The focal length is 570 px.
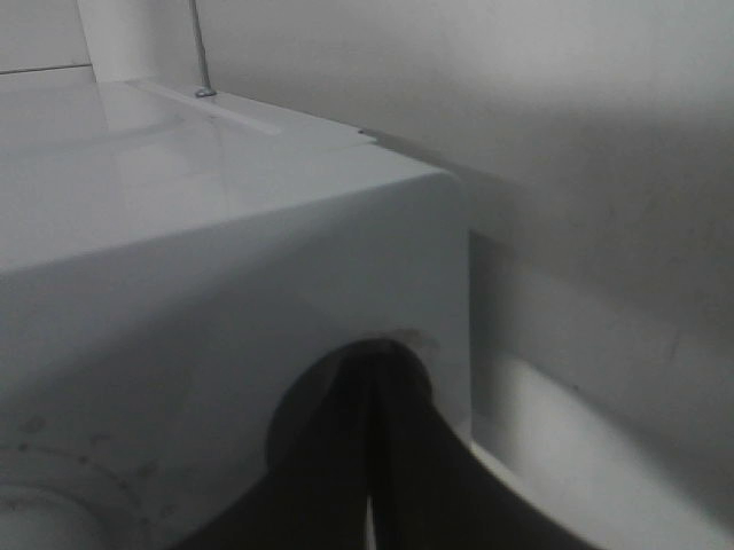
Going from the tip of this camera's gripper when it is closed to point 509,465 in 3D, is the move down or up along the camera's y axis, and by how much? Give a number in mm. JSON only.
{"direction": "down", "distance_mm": 24}

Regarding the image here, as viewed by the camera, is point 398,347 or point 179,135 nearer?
point 398,347

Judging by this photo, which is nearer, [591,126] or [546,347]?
[591,126]

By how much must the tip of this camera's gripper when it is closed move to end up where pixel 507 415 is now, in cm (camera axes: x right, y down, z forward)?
(3.5, 1.0, 2.4)

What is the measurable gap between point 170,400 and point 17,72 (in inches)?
31.47

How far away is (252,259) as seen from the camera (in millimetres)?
89

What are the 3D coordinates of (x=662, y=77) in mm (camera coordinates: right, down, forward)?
(45, -27, 88)

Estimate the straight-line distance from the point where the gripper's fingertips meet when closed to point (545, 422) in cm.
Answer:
4.3

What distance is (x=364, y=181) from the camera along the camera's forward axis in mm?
101

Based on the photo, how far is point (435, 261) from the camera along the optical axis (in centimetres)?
10.7

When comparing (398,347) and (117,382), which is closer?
(117,382)

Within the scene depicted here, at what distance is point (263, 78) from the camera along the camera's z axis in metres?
0.244

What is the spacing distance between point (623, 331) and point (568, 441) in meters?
0.034

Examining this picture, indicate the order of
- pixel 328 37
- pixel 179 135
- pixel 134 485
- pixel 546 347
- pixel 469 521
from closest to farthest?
pixel 469 521 → pixel 134 485 → pixel 546 347 → pixel 179 135 → pixel 328 37

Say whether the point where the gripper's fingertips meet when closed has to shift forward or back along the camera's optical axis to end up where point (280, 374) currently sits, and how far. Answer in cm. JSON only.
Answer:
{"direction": "back", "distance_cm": 2.4}

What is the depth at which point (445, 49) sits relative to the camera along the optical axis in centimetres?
13.2

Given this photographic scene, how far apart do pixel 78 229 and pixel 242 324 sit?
0.028 metres

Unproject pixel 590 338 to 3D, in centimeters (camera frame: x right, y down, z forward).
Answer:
(4.4, 1.7, 11.3)

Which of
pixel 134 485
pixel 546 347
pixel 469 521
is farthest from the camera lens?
pixel 546 347

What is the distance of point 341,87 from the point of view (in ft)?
0.601

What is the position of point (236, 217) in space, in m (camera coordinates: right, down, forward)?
(-0.020, -0.006, 0.087)

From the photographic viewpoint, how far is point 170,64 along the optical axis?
15.43 inches

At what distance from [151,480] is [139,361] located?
21 mm

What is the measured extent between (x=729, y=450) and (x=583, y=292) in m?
0.035

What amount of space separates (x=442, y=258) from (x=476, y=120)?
3.8 centimetres

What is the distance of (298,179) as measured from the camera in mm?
106

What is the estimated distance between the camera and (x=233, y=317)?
0.089 meters
